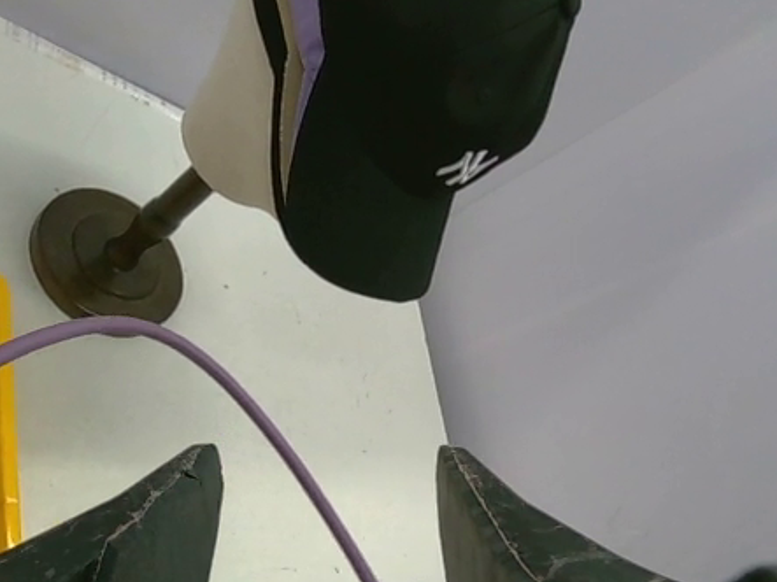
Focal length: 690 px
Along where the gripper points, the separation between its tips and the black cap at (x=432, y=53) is 28.7 cm.
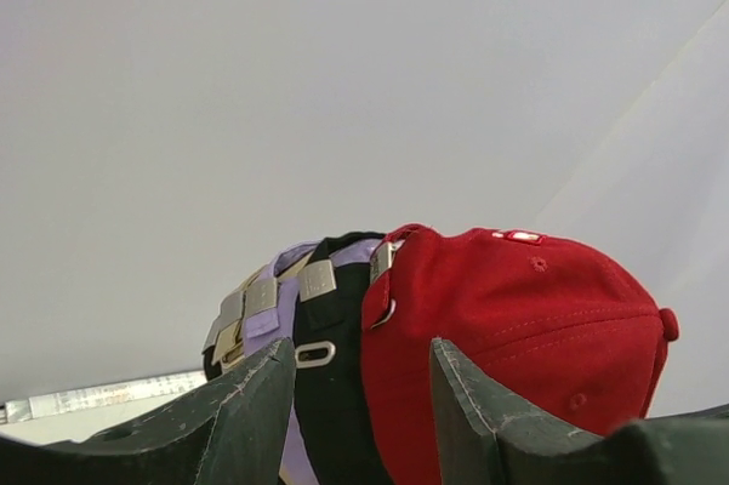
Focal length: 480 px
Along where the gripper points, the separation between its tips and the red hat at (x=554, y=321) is 3.8 cm.
